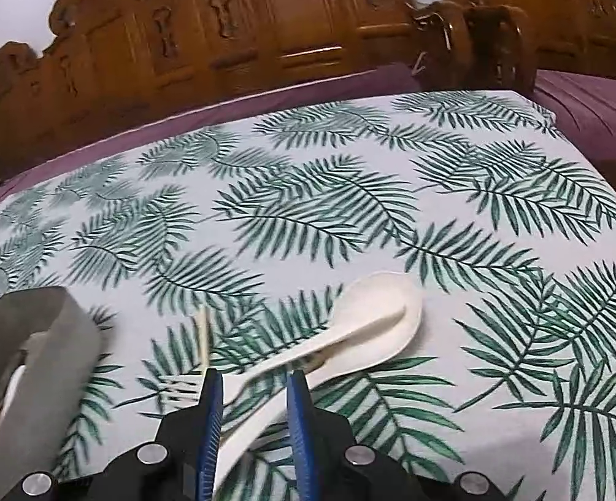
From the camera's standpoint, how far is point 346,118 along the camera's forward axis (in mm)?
508

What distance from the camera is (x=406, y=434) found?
0.171 m

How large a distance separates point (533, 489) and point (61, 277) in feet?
1.495

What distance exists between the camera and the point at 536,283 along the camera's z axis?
227 millimetres

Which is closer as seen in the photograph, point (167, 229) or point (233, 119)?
point (167, 229)

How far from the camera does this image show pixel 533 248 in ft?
0.823

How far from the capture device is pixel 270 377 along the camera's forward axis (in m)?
0.215

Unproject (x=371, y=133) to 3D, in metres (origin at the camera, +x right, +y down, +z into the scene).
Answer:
(0.081, -0.144, 0.448)

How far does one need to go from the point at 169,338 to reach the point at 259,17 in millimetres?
1152

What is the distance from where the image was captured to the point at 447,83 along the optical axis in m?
0.648

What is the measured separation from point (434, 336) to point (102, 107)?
4.913ft

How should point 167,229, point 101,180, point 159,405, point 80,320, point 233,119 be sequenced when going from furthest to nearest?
1. point 233,119
2. point 101,180
3. point 167,229
4. point 80,320
5. point 159,405

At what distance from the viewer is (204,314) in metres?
0.263

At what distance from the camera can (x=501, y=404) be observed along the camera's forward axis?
0.558 ft

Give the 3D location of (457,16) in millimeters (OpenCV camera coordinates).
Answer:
(271, -407, 527)

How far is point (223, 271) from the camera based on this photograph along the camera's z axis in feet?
0.993

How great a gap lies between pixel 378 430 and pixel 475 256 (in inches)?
5.79

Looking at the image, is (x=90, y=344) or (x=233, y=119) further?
(x=233, y=119)

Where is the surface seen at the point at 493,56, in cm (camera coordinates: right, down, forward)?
(41.5, -42.6, 67.3)

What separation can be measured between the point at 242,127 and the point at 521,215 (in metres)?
0.434

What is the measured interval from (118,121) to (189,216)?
1.175 metres

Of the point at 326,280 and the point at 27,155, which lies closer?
the point at 326,280

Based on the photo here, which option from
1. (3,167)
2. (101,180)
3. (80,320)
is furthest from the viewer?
(3,167)
